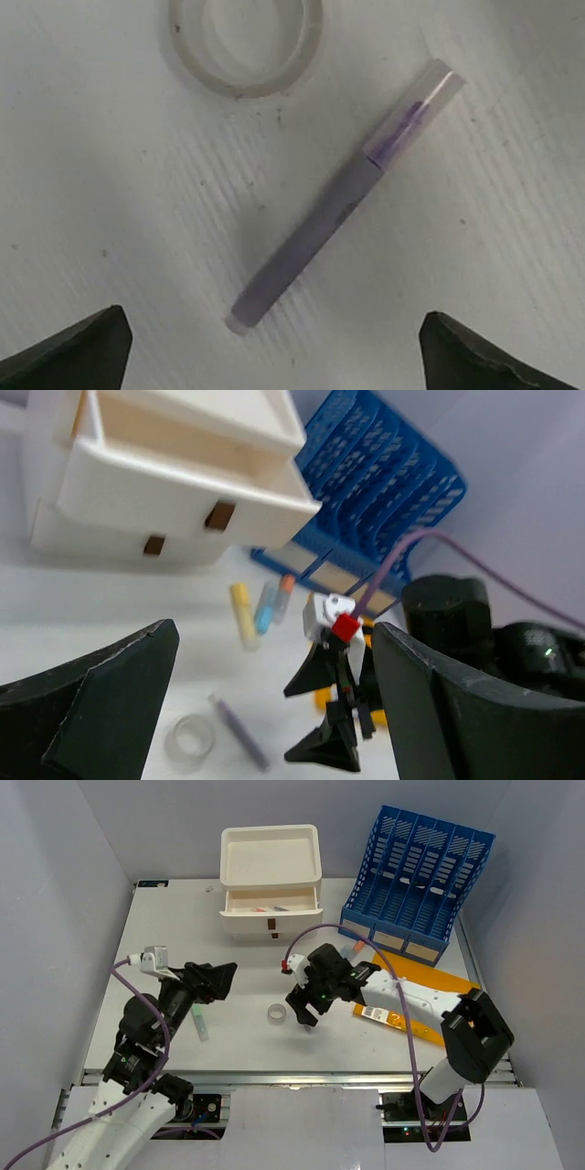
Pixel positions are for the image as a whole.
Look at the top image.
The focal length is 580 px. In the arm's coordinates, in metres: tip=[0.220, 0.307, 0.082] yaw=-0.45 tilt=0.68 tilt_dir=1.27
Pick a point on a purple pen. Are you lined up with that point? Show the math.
Purple pen: at (335, 214)
Spot straight below the gripper: (301, 268)
Error right in the image ≈ 0.012 m
Error up in the image ≈ 0.020 m
Image right, in the arm's axes = (cos(yaw), sin(yaw)) = (cos(-0.45), sin(-0.45)) = (0.900, -0.435)
Image up, in the arm's axes = (-sin(yaw), cos(yaw)) = (0.435, 0.900)
Move = error right * image right + error up * image up = 0.012 * (0.900, -0.435) + 0.020 * (0.435, 0.900) = (0.019, 0.013) m
New position = tip + move = (0.220, 0.307) + (0.019, 0.013) = (0.239, 0.320) m
Distance to move = sqrt(0.019^2 + 0.013^2) = 0.023 m
Lined up (within 0.02 m)? 0.023 >= 0.02, so no
